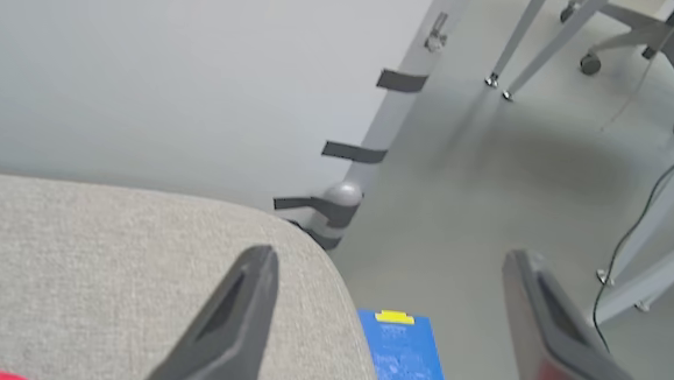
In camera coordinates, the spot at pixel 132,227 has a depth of 364 mm.
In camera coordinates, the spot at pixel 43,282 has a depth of 310 mm.
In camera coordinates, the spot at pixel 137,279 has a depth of 337 mm.
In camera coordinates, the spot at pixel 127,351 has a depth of 297 mm.
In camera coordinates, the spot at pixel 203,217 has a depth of 395 mm.
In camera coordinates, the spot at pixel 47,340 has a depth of 284 mm.
